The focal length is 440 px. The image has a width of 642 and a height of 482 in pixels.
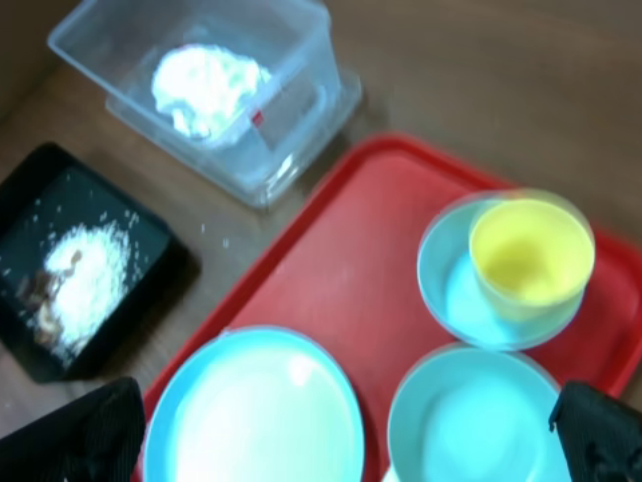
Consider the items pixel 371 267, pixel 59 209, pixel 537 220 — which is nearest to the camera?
pixel 537 220

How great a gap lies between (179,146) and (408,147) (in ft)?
0.91

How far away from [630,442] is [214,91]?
1.662ft

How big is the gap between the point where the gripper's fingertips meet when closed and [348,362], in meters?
0.28

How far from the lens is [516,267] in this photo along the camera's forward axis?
10.95 inches

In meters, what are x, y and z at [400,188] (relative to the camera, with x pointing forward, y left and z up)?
(0.419, -0.078, 0.051)

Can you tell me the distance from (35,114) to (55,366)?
1.272 feet

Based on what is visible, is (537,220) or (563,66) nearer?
(537,220)

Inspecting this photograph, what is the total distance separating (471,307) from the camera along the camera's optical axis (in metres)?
0.35

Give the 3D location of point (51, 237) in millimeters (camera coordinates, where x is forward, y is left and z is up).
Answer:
(534, 319, 4)

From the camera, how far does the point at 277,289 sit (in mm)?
415

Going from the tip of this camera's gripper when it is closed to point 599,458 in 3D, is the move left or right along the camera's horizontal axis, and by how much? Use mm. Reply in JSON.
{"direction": "right", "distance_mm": 45}

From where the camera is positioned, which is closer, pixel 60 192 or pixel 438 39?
pixel 438 39

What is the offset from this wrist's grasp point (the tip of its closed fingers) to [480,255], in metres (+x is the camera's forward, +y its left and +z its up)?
(0.188, -0.100, 0.025)

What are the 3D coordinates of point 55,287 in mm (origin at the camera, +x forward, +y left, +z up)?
(491, 289, -50)

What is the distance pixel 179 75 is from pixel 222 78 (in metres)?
0.05

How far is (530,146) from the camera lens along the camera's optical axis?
0.40 m

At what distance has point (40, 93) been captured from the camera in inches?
26.08

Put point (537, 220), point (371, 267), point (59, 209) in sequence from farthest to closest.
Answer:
point (59, 209), point (371, 267), point (537, 220)

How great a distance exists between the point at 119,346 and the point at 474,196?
37.5 centimetres

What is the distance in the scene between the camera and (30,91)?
673 mm

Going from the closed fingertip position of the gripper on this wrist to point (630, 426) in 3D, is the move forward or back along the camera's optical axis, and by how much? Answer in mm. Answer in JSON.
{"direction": "back", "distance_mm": 27}

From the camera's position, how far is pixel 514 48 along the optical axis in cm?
45.0

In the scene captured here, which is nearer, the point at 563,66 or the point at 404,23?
the point at 563,66

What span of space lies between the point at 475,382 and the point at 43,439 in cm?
29.9

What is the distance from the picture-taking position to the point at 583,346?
316 millimetres

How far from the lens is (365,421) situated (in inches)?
13.61
